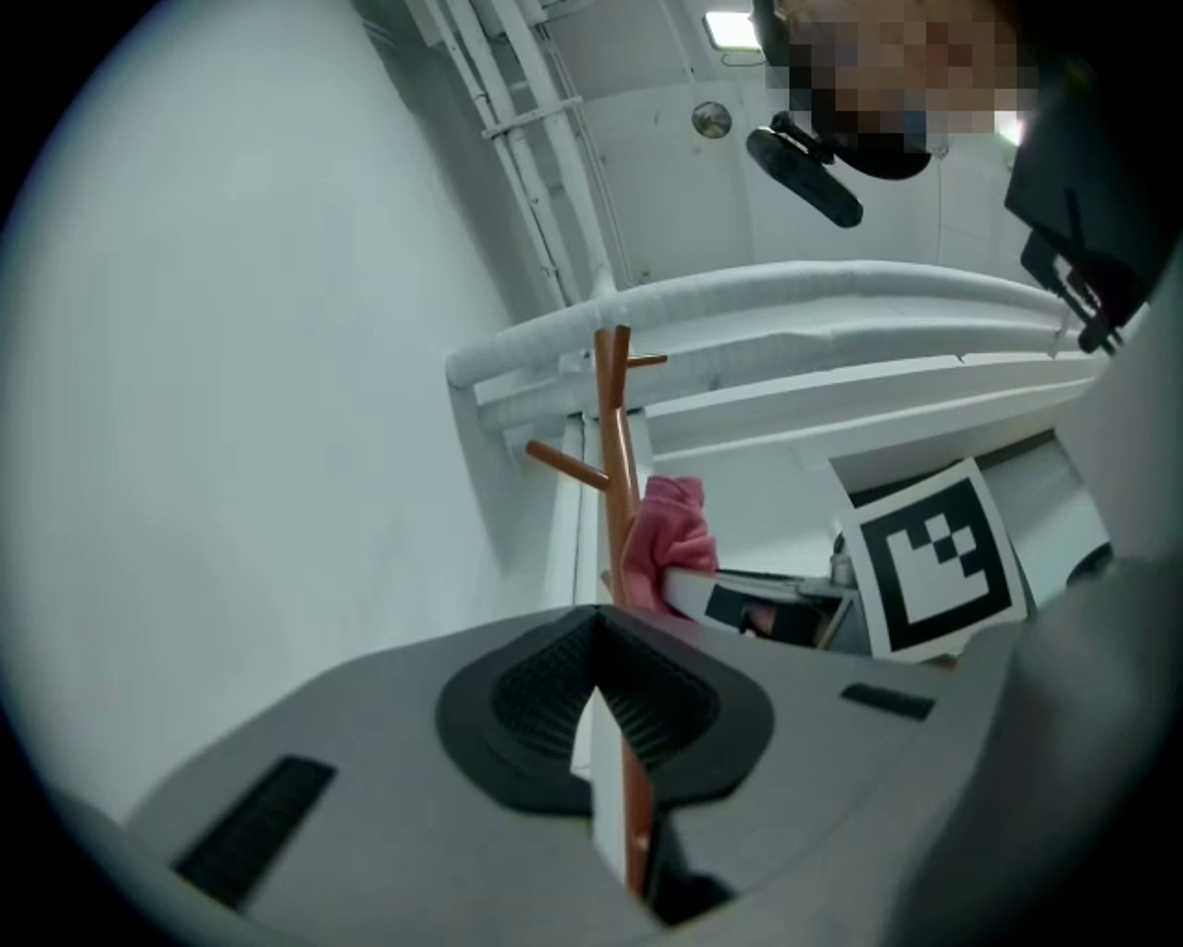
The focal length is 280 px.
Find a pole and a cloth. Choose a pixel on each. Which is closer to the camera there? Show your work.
Pole: at (616, 461), depth ≈ 25.1 cm
Cloth: at (666, 537), depth ≈ 18.2 cm
Depths: 18.2 < 25.1
Closer: cloth
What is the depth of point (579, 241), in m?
1.04
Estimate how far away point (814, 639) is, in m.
0.09
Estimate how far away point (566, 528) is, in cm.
63.8
